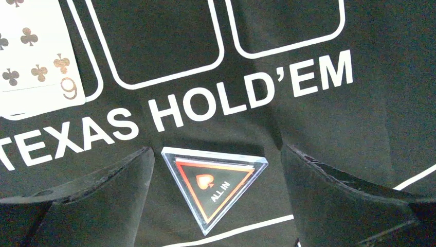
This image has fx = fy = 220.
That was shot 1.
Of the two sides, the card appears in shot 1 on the left.
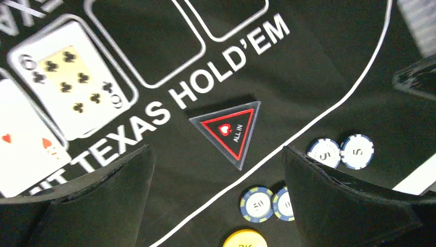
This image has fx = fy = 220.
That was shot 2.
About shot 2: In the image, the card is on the left.
